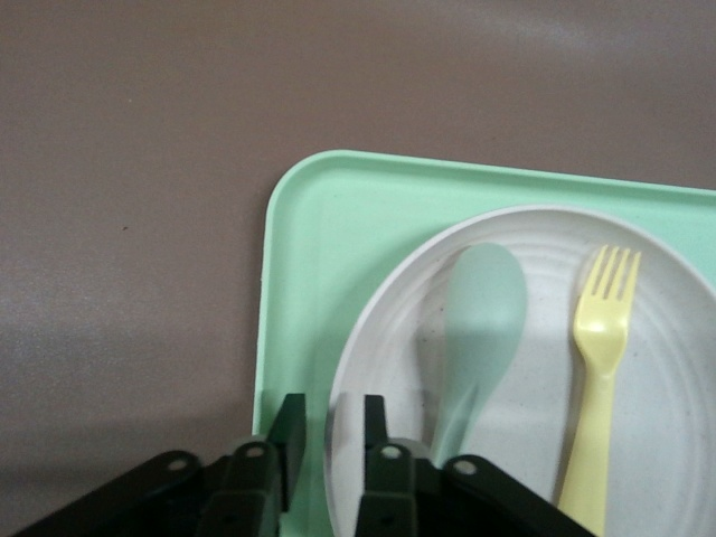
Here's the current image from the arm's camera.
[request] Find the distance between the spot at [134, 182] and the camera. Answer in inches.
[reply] 7.4
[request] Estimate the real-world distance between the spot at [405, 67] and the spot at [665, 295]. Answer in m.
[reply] 0.169
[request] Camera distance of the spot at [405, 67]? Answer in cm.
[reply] 21.9
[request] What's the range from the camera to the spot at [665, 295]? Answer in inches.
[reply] 8.1
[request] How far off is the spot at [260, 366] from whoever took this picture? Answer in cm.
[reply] 17.3
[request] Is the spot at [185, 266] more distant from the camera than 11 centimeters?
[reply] yes
